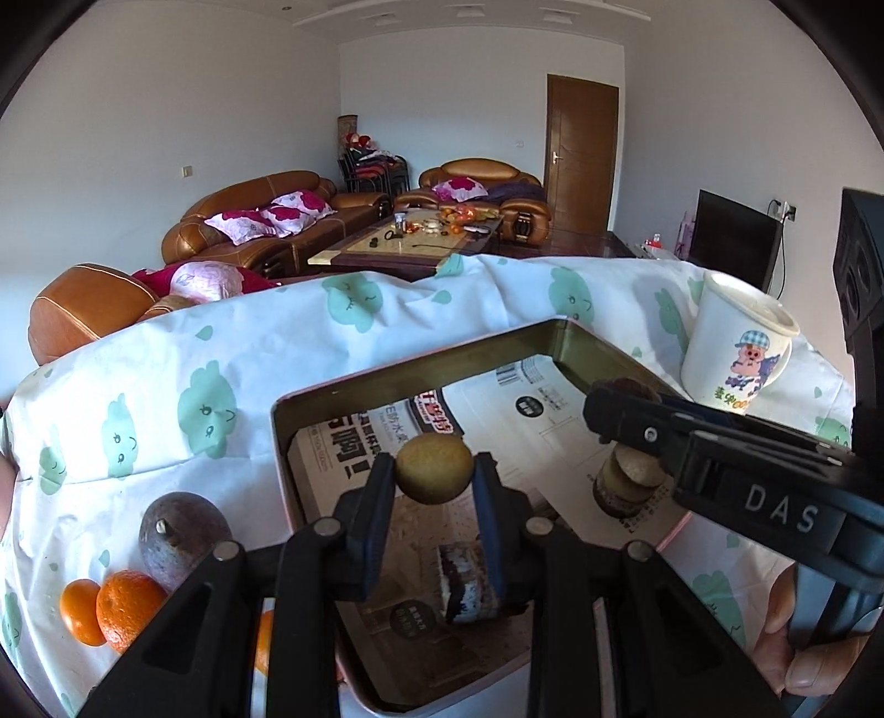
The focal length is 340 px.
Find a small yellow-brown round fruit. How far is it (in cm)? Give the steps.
Pixel: (434, 468)
Endpoints: (434, 432), (434, 505)
Size in the image = 505 - 432 = 73 px
True size ≈ 2.5 cm
Depth = focal length × true size / size in the image = 340 × 2.5 / 73 = 11.6 cm
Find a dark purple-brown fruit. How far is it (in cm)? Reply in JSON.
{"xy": [180, 533], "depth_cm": 9.7}
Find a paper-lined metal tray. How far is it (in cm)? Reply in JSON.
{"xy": [409, 381], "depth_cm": 19.6}
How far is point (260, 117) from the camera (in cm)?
218.1
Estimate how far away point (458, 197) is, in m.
3.003
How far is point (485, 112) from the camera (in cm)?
306.1
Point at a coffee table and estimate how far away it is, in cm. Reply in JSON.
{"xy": [409, 238], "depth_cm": 167.4}
